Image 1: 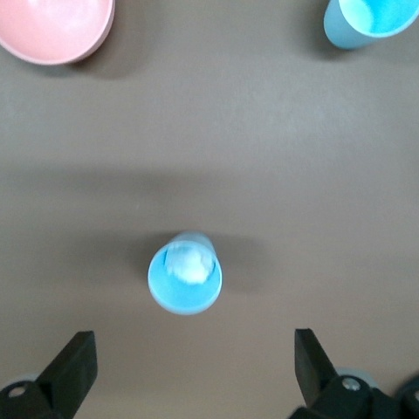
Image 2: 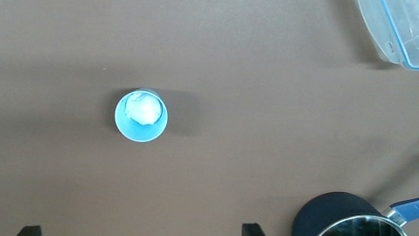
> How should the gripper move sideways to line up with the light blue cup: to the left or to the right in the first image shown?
right
